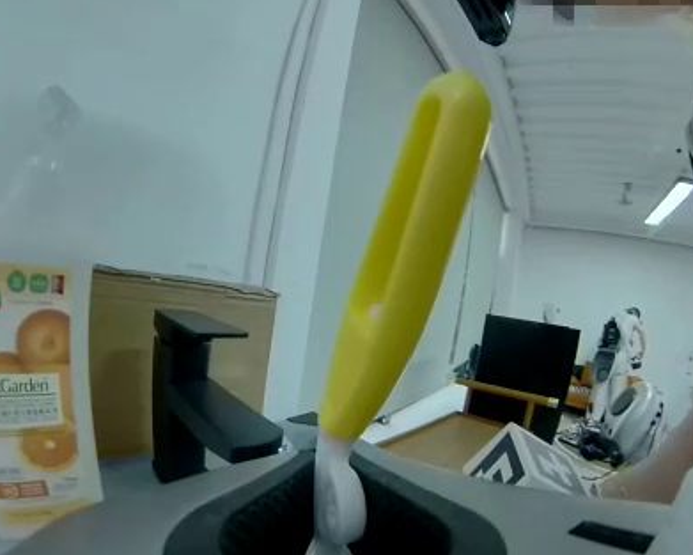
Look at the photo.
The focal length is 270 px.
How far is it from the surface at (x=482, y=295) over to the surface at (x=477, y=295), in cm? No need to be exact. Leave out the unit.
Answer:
28
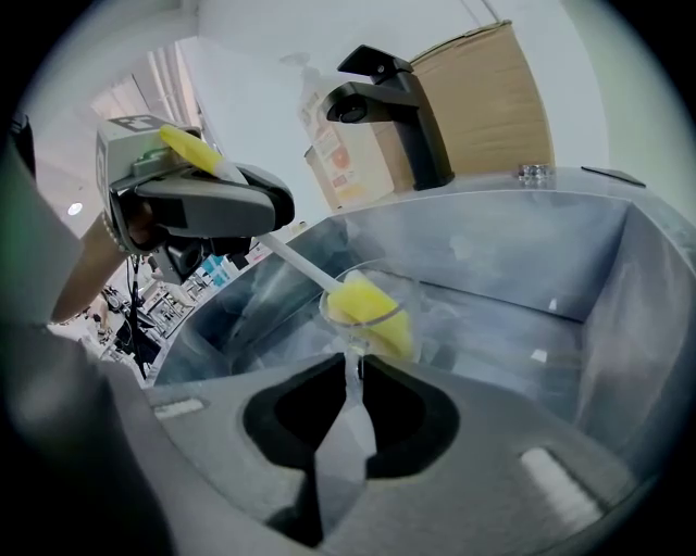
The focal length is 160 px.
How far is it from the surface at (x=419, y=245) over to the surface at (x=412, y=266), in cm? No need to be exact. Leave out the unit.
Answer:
4
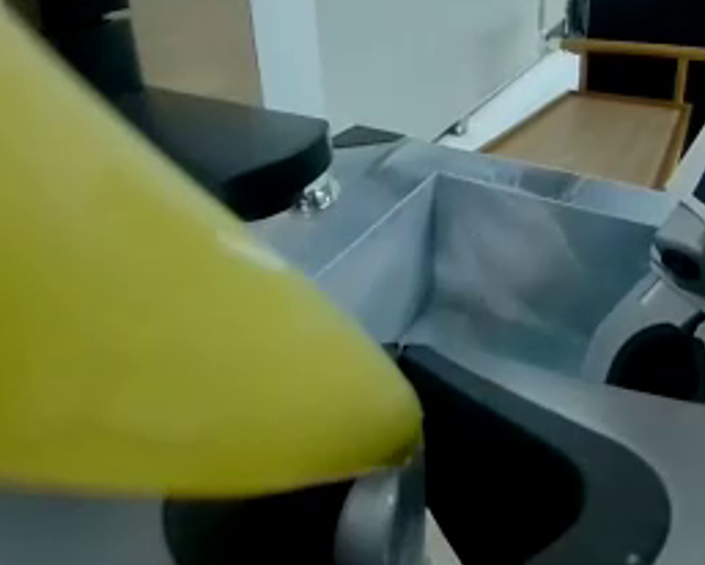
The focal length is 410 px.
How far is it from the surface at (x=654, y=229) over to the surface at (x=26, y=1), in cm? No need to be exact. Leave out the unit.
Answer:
35
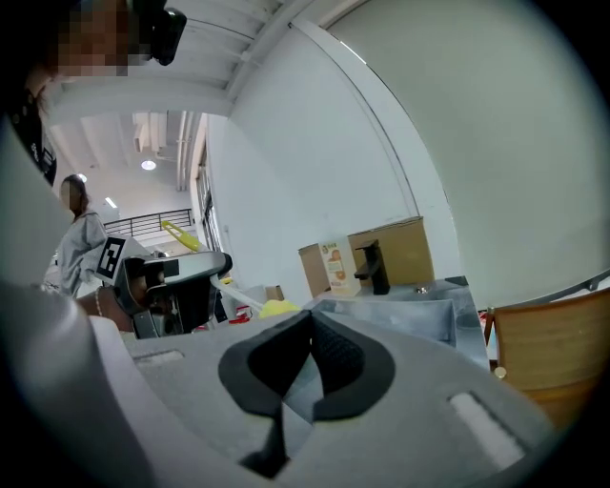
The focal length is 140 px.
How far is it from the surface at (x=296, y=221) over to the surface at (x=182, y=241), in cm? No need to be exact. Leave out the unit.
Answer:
68
